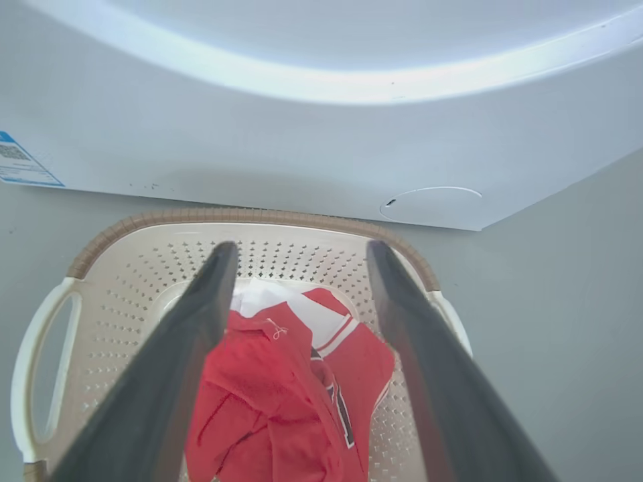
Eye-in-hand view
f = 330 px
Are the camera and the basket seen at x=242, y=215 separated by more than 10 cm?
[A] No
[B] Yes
[B] Yes
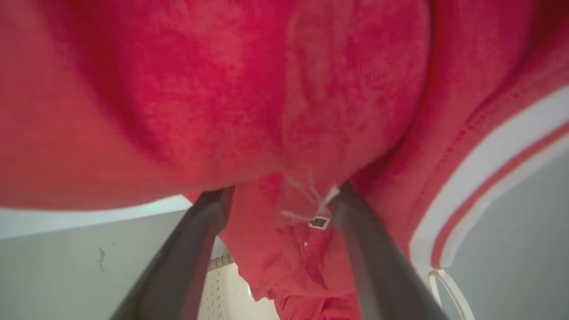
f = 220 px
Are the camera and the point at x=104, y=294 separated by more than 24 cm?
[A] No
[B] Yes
[B] Yes
